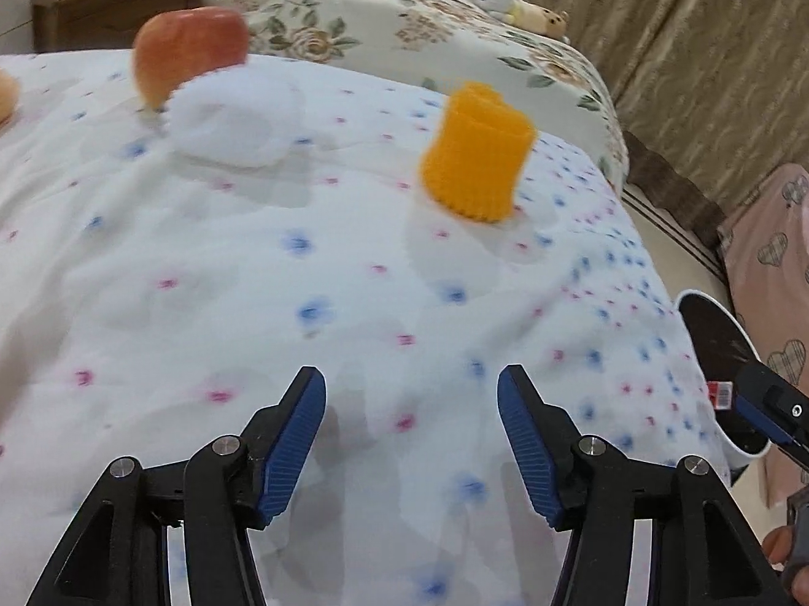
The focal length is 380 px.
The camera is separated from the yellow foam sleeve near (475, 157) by 20.3cm.
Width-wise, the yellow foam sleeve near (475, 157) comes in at 5.4cm.
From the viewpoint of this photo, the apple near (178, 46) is 17.6cm away.
